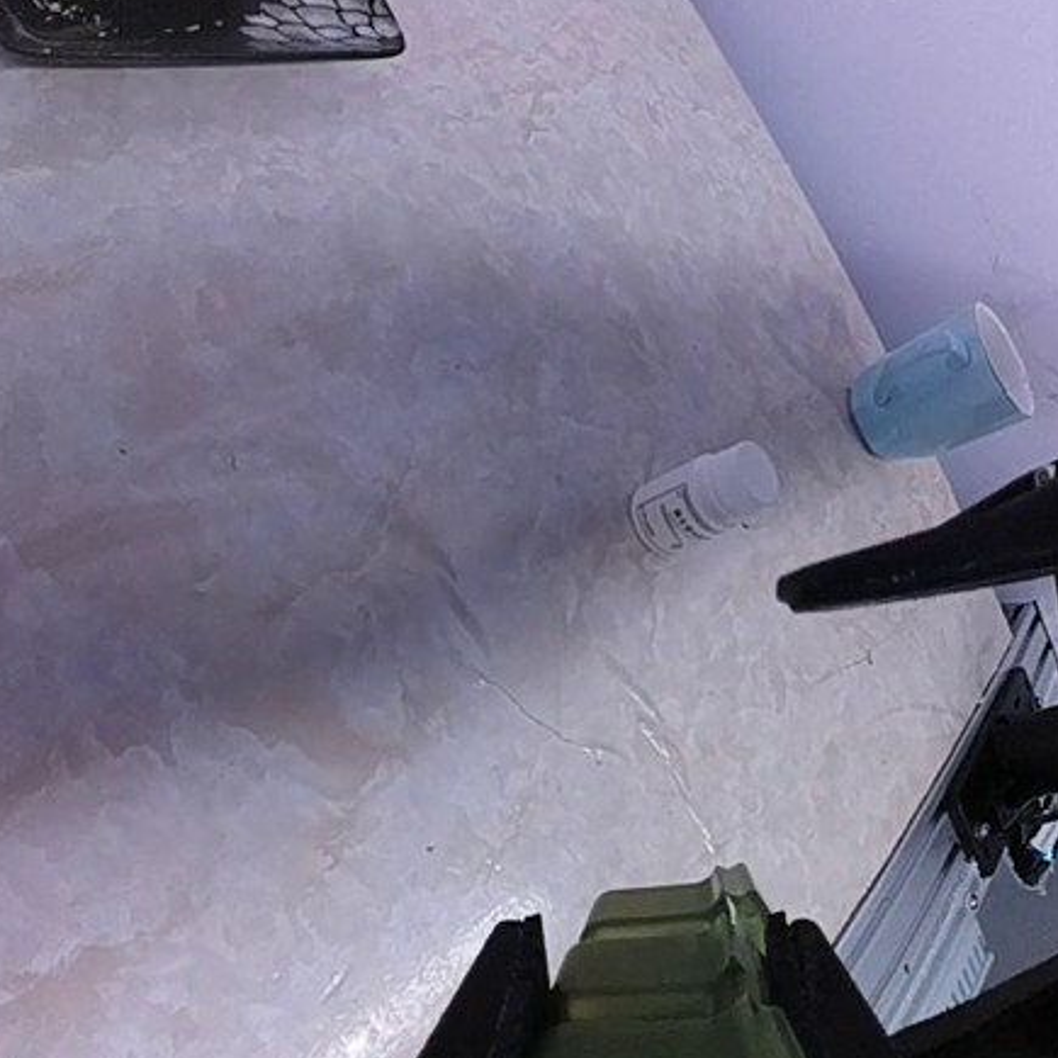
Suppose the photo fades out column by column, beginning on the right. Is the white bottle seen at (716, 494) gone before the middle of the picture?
yes
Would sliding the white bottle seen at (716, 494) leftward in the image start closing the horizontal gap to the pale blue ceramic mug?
no
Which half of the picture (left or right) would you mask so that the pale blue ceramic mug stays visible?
left
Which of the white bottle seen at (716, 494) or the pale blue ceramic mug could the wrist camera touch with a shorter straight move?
the white bottle
